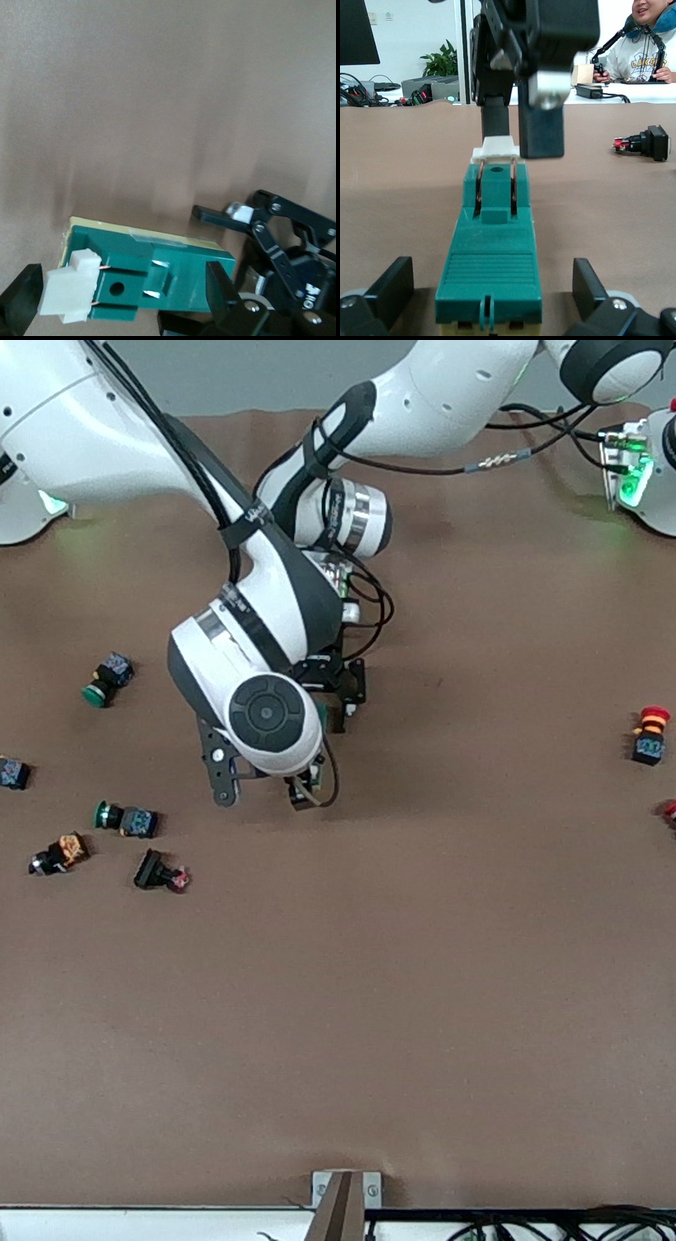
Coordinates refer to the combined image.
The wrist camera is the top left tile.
Query: Looking at this photo, what's the depth of the switch seen at (149, 276)?
A. 174 millimeters B. 253 millimeters C. 120 millimeters D. 82 millimeters
Result: A
Query: how far left right up down to get on the switch seen at (149, 276)
I need it in mm. Roughly is fine.
Result: 15 millimeters right, then 11 millimeters down
Query: I need to line up with the white toggle seen at (67, 288). How far sideways?
A. 29 millimeters right B. 29 millimeters left
Result: B
